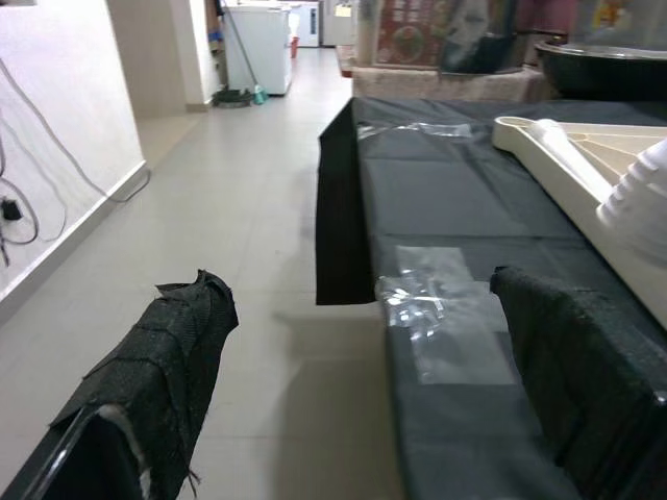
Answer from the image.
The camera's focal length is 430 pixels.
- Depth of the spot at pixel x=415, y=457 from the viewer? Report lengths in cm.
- The spot at pixel x=415, y=457 sits about 19.7 cm away.
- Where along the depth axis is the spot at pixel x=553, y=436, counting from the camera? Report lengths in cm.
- Its depth is about 7.8 cm.
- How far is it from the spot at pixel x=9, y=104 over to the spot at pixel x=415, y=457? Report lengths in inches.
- That's roughly 61.4 in.
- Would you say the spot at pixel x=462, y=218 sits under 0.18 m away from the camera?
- No.
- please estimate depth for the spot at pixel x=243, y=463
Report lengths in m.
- Looks like 0.896 m.
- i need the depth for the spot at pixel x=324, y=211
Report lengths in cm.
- Roughly 95.6 cm from the viewpoint.
